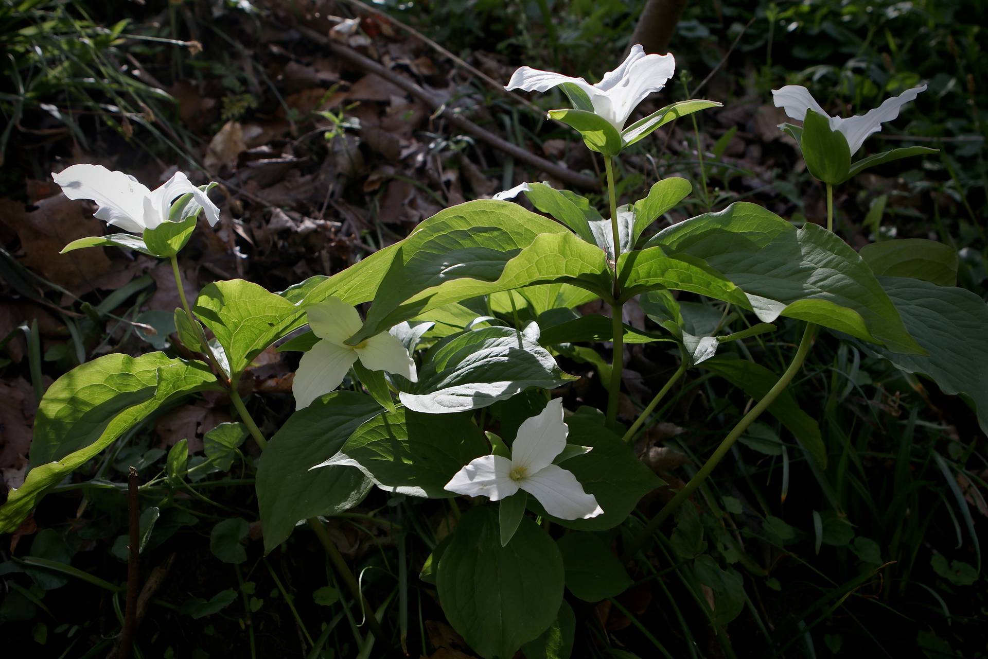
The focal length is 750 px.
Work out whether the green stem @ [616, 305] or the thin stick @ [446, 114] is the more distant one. the thin stick
